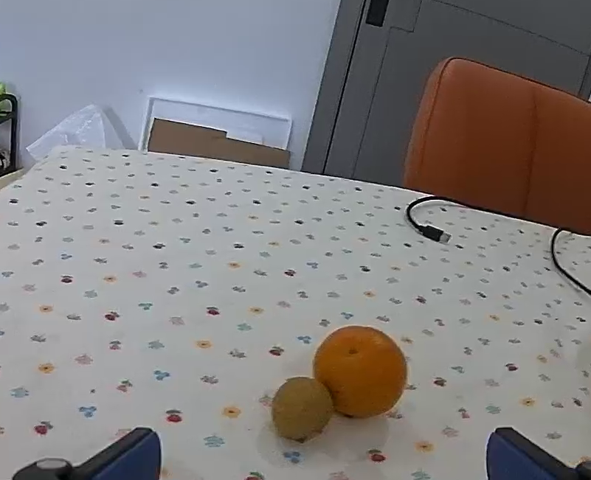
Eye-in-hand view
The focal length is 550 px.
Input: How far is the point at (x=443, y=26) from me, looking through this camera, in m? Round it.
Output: 1.57 m
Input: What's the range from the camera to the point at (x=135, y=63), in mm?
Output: 1621 mm
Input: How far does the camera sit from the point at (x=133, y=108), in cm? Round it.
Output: 168 cm
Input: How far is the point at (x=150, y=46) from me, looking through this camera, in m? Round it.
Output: 1.60 m
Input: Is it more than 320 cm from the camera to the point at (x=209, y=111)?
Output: no
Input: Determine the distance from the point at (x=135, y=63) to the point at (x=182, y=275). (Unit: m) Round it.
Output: 1.49 m
